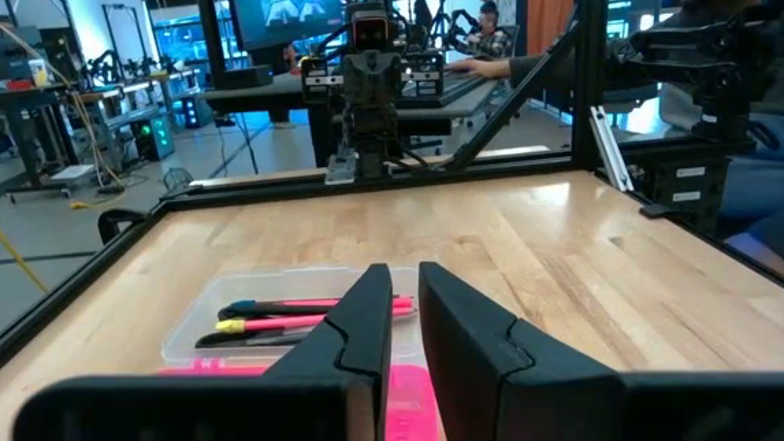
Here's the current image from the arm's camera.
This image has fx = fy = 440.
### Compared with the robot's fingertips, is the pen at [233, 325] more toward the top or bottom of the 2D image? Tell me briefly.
The pen at [233, 325] is closer to the bottom edge than the robot's fingertips.

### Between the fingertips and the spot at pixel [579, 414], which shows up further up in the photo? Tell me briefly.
In the photo, the fingertips appear further up.

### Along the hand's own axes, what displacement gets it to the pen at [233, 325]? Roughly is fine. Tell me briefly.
The fingertips need to go 12 cm left, 18 cm down and 23 cm forward.

